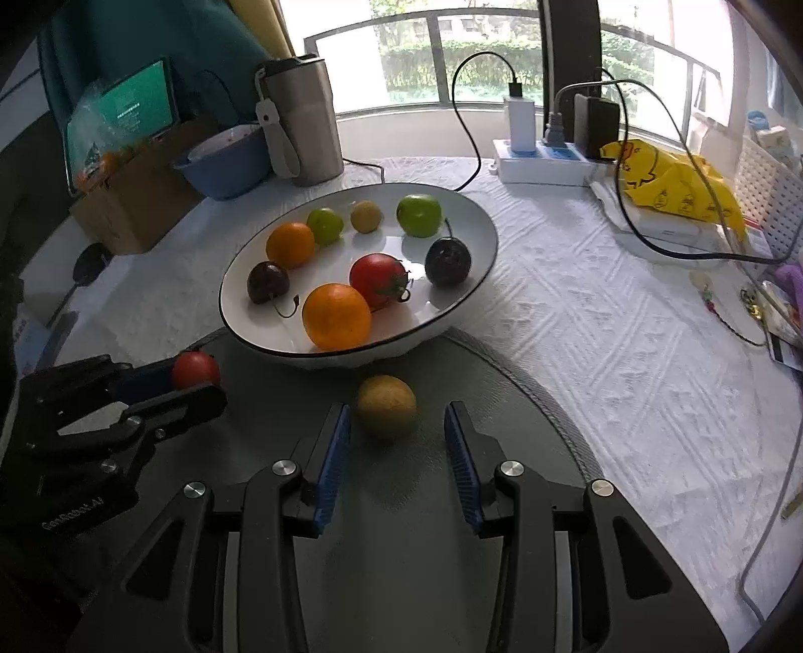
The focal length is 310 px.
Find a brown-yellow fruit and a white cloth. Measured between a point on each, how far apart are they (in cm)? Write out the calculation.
Brown-yellow fruit: at (386, 406), depth ≈ 11.7 cm
White cloth: at (602, 326), depth ≈ 14.9 cm
Offset in the image plane ≈ 12.5 cm
Depth offset = 14.9 − 11.7 = 3.2 cm
Total distance = √(offset in the image plane² + depth offset²) = √(12.5² + 3.2²) = 12.9 cm
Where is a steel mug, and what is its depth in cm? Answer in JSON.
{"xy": [300, 125], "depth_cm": 27.3}
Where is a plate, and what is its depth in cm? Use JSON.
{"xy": [476, 226], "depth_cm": 18.6}
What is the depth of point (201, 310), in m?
0.220
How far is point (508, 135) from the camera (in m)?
0.260
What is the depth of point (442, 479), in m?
0.116
